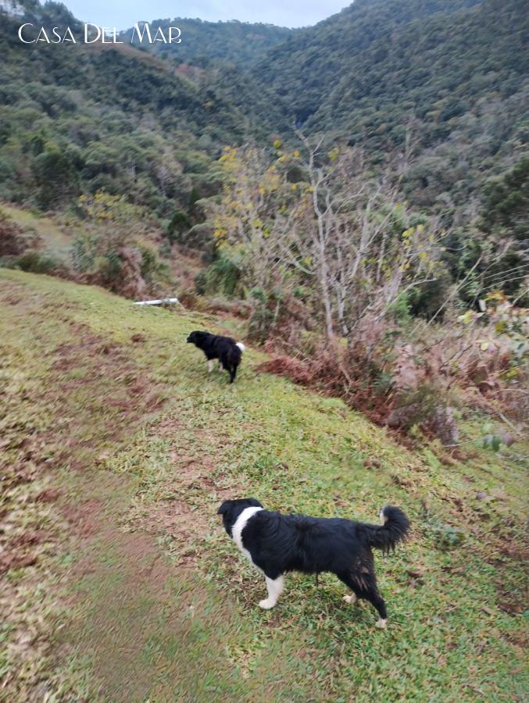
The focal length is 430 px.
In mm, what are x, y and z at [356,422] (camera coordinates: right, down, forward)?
(1517, 1164, 7016)

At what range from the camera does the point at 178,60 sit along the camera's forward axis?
77.1m

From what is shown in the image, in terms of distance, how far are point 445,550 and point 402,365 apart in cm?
359

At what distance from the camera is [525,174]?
66.2 feet

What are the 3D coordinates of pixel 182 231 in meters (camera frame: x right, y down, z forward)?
(-5.53, -8.08, 28.72)

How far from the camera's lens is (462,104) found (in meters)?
48.5

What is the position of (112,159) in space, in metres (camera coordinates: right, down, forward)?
(-13.50, -17.00, 37.78)

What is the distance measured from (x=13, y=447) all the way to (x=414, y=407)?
595cm

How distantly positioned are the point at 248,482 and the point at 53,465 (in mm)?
2348

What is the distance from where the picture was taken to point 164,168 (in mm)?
41062

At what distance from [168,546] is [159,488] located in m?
0.83

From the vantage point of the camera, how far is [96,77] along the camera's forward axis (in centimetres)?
5556

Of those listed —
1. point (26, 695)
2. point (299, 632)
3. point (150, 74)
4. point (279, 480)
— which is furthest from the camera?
point (150, 74)

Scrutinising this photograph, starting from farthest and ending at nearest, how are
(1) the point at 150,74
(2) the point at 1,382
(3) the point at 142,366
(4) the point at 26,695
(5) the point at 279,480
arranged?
(1) the point at 150,74 > (3) the point at 142,366 > (2) the point at 1,382 > (5) the point at 279,480 > (4) the point at 26,695

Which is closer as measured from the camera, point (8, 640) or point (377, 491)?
point (8, 640)

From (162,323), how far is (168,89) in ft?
207

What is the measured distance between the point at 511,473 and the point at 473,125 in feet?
160

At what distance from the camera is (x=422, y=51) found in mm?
59406

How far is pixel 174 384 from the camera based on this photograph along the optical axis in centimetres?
722

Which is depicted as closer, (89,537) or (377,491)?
(89,537)

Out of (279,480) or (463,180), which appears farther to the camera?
(463,180)

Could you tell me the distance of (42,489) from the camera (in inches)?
184

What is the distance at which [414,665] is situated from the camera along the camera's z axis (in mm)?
3416
